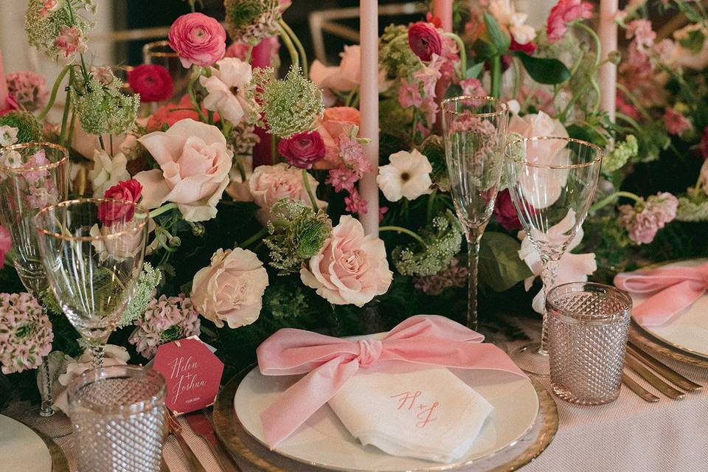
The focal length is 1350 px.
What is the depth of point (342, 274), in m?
1.192
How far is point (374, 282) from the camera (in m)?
1.201
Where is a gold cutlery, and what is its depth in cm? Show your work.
Position in the image: (663, 369)
Opposite edges: (627, 345), (698, 390)
Size in pixels = √((698 - 627)² + (390 - 345)²) = 84 px
Physical size ≈ 7.7 cm
Distance from the camera = focal length × physical size / size in pixels = 1350 × 7.7 / 84 = 123.8 cm
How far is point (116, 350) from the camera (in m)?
1.163
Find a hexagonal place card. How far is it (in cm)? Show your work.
Position in the image: (189, 374)
Opposite edges: (179, 339), (198, 409)
Size in pixels = √((198 - 179)² + (409 - 339)²) = 73 px
Physical size ≈ 6.2 cm
Distance from the camera = focal length × physical size / size in pixels = 1350 × 6.2 / 73 = 114.7 cm
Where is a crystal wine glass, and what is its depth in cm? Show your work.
Position in the image: (549, 209)
Opposite edges: (534, 373), (556, 139)
Size in pixels = √((556 - 534)² + (373 - 139)²) = 235 px
Physical size ≈ 21.1 cm
Distance from the camera = focal length × physical size / size in pixels = 1350 × 21.1 / 235 = 121.2 cm
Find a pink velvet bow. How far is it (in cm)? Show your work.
Position in the image: (358, 355)
Opposite edges: (262, 373), (493, 344)
Size in pixels = √((493 - 262)² + (373 - 344)²) = 233 px
Physical size ≈ 20.2 cm
Distance from the camera = focal length × physical size / size in pixels = 1350 × 20.2 / 233 = 117.0 cm
